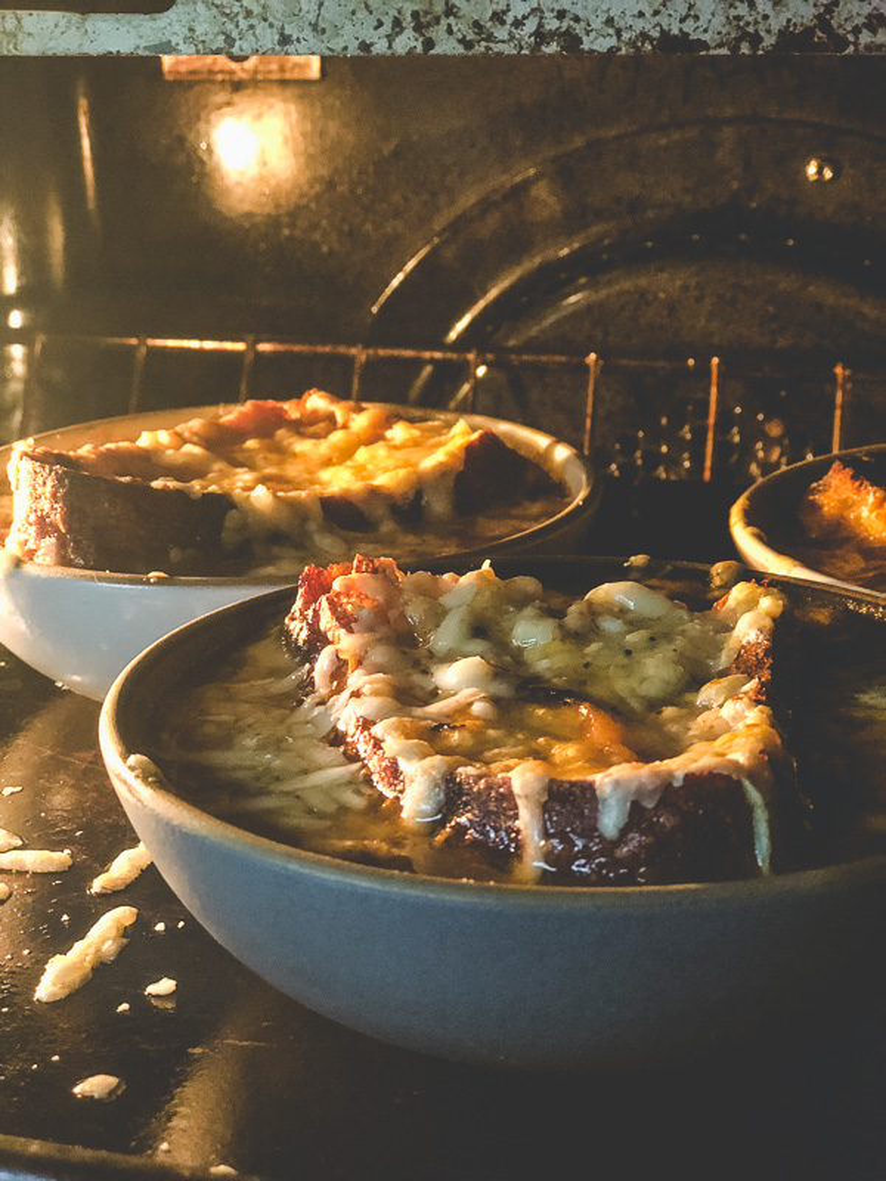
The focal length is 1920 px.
[request] Looking at the picture, what's the actual width of the oven light at 254,158?
A. 3.8 cm B. 5.5 cm
[reply] A
[request] What does the shredded cheese at 86,955 measure across?
[reply] 0.6 cm
[request] Depth comparison between the oven light at 254,158 and the toasted bread slice at 557,718: which is farther?
A. the oven light B. the toasted bread slice
[reply] A
[request] If you measured straight from the oven light at 254,158 to the shredded cheese at 86,955 with a ruler, what would you get?
A. 72.4 cm B. 146.2 cm C. 35.8 cm
[reply] C
